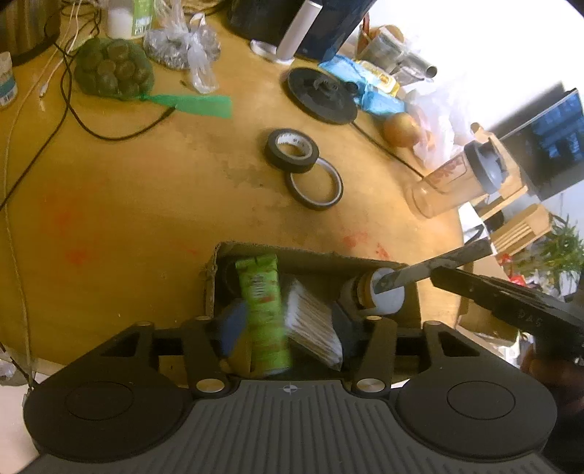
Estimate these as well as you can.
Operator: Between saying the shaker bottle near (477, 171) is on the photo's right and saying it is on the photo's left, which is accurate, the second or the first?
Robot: the first
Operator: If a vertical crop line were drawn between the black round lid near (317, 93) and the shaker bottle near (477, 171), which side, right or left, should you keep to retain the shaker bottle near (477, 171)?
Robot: right
